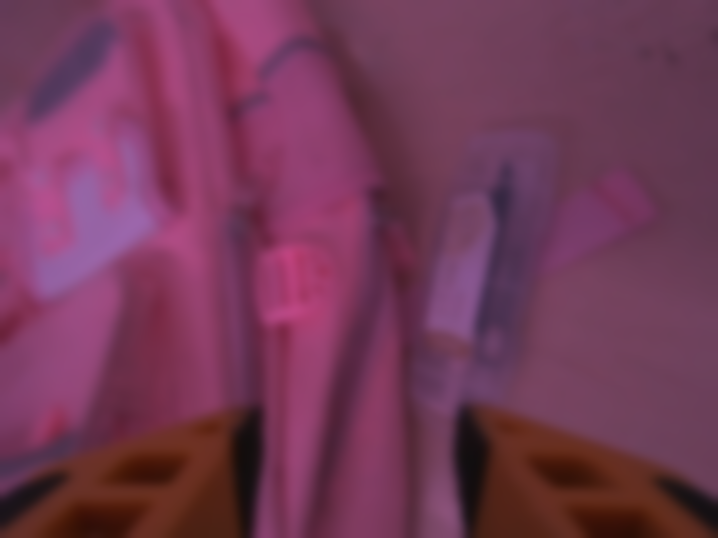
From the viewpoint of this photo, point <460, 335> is 0.197m away.
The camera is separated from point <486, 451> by 0.074m.
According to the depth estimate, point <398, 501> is 0.205m from the camera.
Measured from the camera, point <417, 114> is 0.235m away.
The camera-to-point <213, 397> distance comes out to 0.192m.
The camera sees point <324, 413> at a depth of 0.189m.
